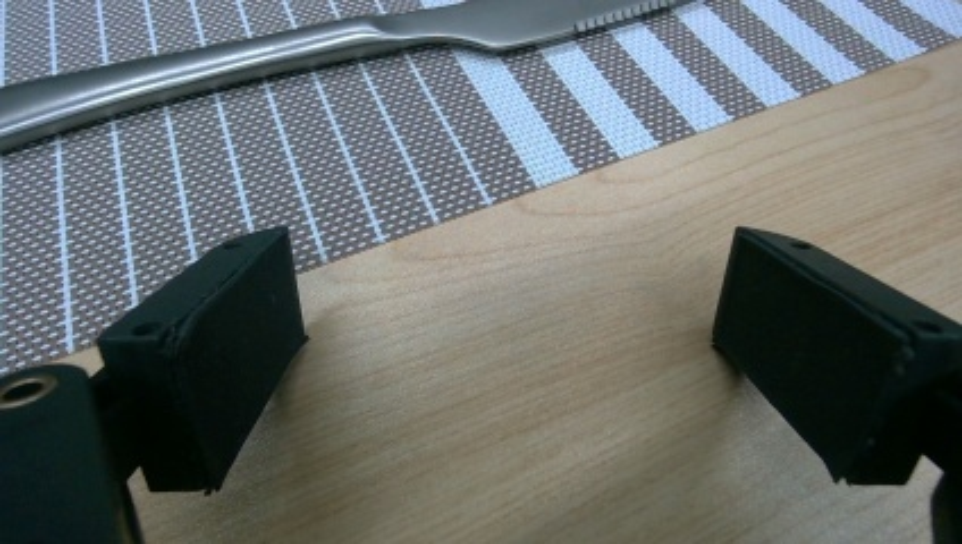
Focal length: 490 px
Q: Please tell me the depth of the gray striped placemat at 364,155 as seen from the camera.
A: 12.0 cm
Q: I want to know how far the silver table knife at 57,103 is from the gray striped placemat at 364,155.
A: 7.6 cm
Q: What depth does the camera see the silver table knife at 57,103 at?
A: 11.9 cm
